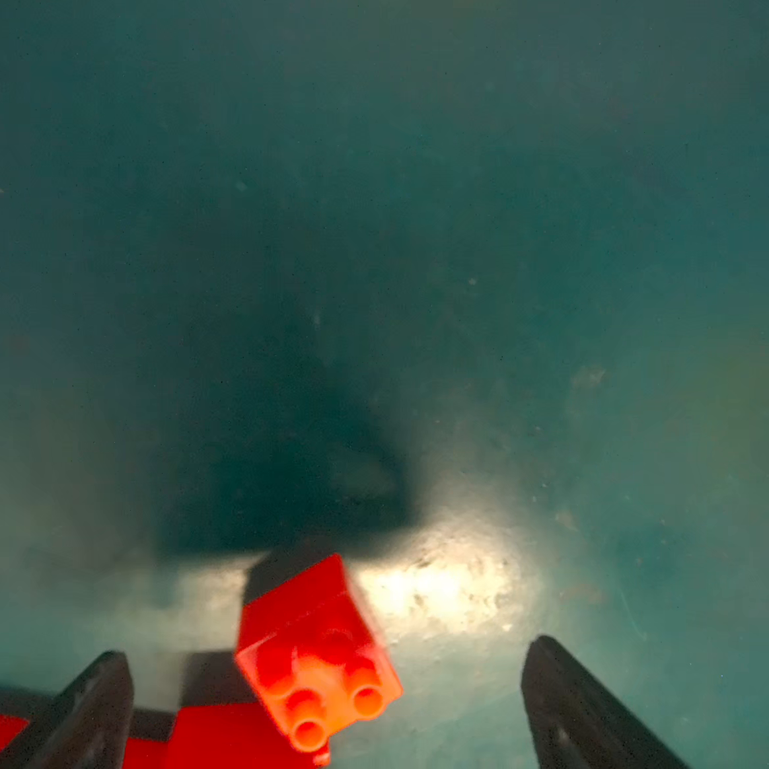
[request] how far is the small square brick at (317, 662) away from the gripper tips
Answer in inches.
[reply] 0.6in
